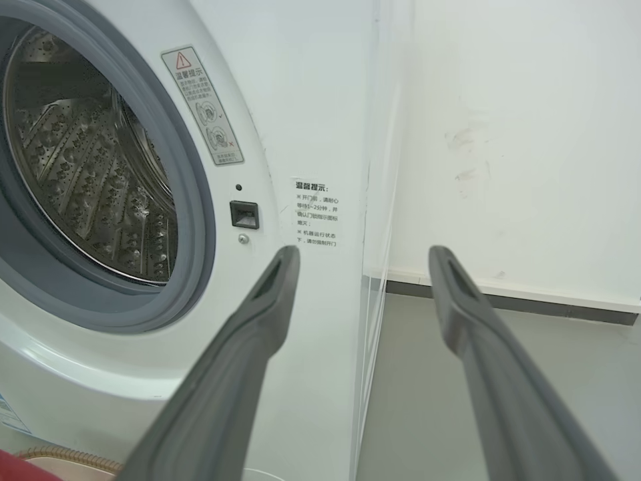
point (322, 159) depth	21.7 centimeters
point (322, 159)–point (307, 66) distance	5.5 centimeters
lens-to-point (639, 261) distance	73.3 centimeters
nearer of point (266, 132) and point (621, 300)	Point (266, 132)
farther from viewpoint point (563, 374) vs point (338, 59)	Point (563, 374)
